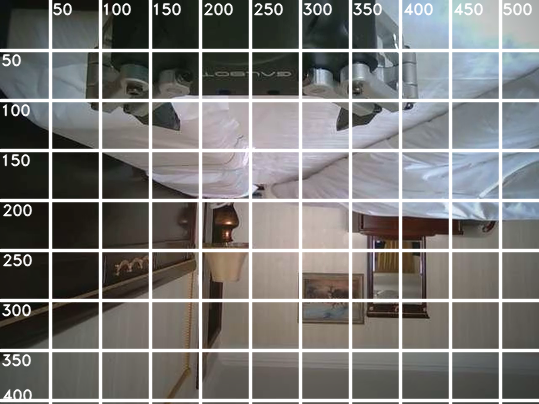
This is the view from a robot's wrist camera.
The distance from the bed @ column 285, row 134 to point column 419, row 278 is 3.520 metres.
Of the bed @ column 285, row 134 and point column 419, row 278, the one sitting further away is point column 419, row 278.
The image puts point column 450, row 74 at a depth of 0.653 metres.
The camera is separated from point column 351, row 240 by 4.035 metres.
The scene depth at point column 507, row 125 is 0.715 metres.
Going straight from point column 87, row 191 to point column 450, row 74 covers 1.033 metres.
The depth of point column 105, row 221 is 1.142 metres.
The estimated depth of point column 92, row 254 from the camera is 1.057 metres.
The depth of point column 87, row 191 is 1.026 metres.
